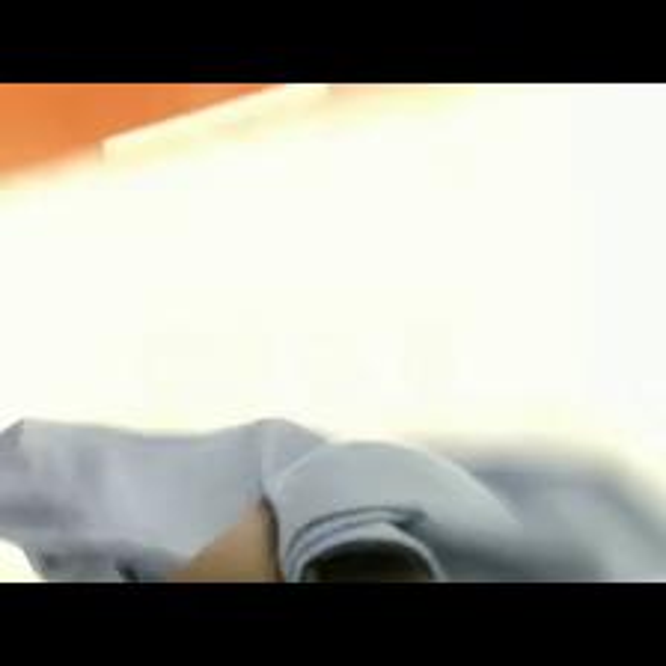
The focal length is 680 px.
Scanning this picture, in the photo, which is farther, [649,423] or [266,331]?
[266,331]

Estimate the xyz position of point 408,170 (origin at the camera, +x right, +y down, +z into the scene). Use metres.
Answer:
(0.087, -0.145, 0.495)

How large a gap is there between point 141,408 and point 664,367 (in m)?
0.404

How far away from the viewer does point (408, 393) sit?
486 mm

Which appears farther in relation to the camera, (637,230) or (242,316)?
(242,316)

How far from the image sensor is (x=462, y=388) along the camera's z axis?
0.465 meters

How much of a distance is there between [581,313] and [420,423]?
0.419 ft

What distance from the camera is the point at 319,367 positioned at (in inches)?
20.61

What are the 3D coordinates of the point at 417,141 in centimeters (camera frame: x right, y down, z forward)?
(9.3, -16.6, 49.5)

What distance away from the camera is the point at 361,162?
1.701 ft

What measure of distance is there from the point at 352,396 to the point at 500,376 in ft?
0.362

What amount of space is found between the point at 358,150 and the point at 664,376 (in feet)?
0.881

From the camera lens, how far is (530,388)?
44.1cm

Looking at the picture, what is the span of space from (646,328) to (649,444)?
0.223ft

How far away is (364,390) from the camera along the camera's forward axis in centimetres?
50.4

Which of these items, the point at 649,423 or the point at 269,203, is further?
the point at 269,203

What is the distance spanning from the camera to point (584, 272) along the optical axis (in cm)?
42.4

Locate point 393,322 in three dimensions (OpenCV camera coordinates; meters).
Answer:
(0.076, -0.034, 0.491)

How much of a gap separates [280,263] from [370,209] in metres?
0.085

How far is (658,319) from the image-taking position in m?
0.400

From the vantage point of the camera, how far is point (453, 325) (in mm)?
466
